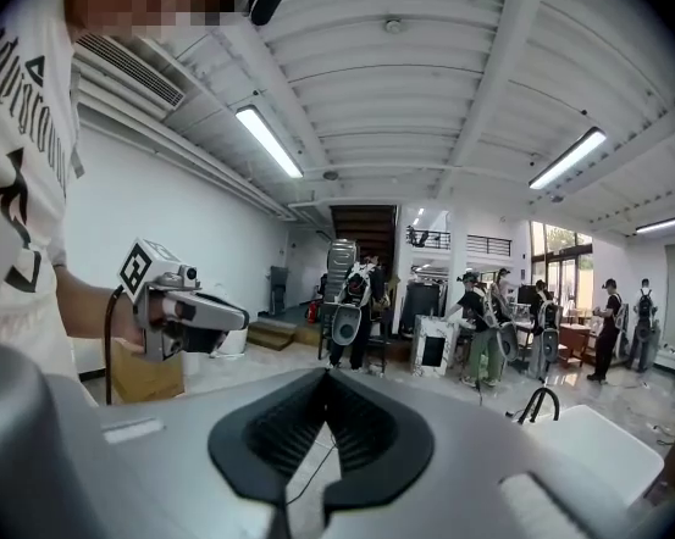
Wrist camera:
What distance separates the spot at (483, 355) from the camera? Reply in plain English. The depth is 6.2 feet.
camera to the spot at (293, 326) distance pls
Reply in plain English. About 11.0 feet from the camera.
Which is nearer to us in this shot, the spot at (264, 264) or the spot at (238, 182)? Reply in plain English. The spot at (238, 182), by the look of it.
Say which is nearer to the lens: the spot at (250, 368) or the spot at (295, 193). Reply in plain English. The spot at (250, 368) is closer.
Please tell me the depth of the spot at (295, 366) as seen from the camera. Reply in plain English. 7.6 feet.
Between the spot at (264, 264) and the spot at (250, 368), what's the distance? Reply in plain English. Close to 7.6 feet.
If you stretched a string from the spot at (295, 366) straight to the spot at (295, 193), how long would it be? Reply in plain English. About 10.2 feet, straight-line.
